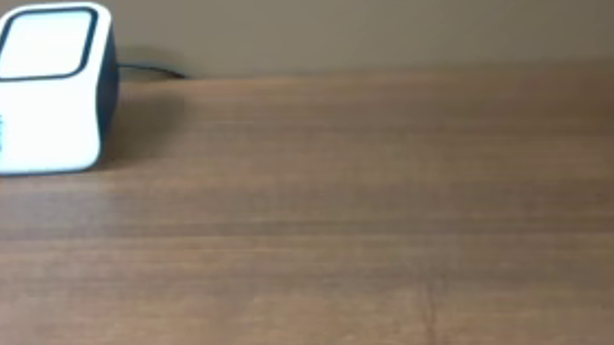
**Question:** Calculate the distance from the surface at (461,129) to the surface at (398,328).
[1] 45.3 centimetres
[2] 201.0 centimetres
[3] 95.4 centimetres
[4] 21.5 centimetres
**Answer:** [4] 21.5 centimetres

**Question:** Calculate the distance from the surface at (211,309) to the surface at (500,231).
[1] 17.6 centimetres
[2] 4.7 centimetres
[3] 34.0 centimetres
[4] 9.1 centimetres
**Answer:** [1] 17.6 centimetres

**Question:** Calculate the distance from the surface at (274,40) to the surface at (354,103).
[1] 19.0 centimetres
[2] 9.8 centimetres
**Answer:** [2] 9.8 centimetres

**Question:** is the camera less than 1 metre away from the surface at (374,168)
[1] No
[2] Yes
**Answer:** [2] Yes

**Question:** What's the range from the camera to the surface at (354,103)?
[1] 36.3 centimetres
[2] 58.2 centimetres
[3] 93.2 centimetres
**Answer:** [2] 58.2 centimetres

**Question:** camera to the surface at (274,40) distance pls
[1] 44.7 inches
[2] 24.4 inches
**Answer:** [2] 24.4 inches

